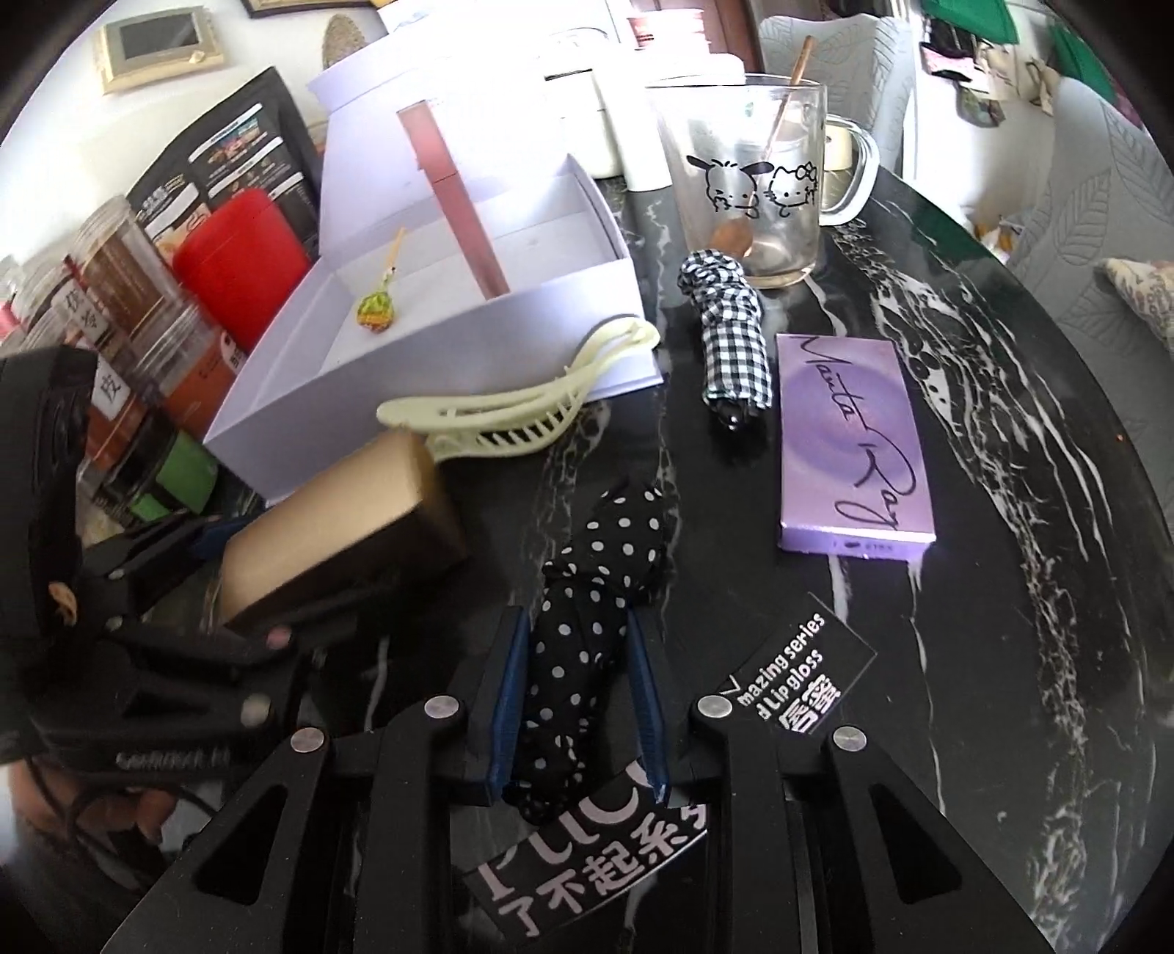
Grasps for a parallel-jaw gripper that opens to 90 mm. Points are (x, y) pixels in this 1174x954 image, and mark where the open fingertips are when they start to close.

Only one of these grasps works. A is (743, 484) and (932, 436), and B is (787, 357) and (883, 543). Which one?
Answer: A

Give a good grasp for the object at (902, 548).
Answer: [[699, 445], [925, 430]]

